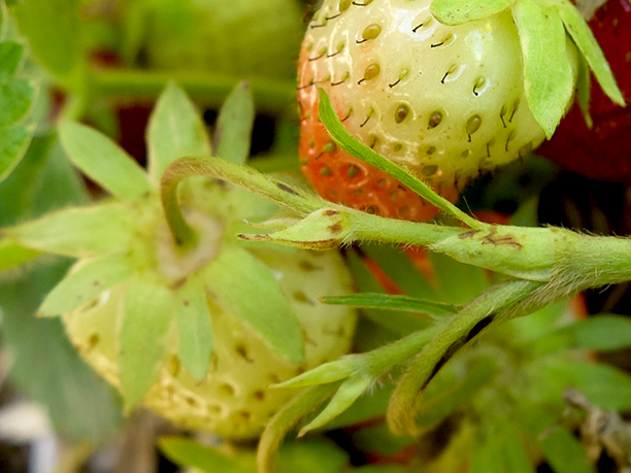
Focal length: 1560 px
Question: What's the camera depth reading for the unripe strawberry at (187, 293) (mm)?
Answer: That's 136 mm.

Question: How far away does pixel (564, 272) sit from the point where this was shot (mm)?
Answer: Its depth is about 113 mm.

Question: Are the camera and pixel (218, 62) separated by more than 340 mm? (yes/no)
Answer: No

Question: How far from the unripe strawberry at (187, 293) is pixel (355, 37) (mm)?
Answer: I get 28 mm.

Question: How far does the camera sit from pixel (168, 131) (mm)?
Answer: 142 mm, roughly.

